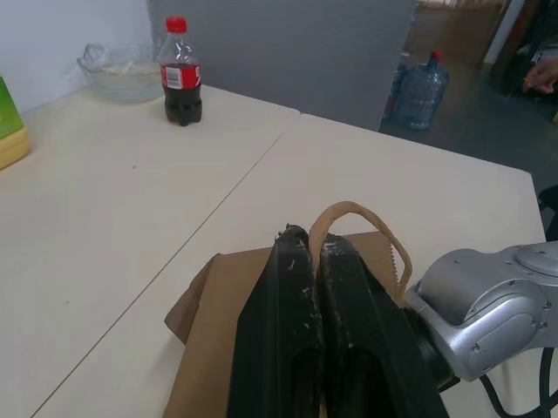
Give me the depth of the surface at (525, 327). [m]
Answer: Somewhere near 0.208 m.
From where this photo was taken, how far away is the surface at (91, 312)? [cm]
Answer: Around 30.7 cm.
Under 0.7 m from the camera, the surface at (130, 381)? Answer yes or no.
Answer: yes
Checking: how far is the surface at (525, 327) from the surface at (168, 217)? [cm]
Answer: Around 34.9 cm.
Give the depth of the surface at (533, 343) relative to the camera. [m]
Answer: That's 0.222 m.
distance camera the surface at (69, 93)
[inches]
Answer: Approximately 24.5 in.
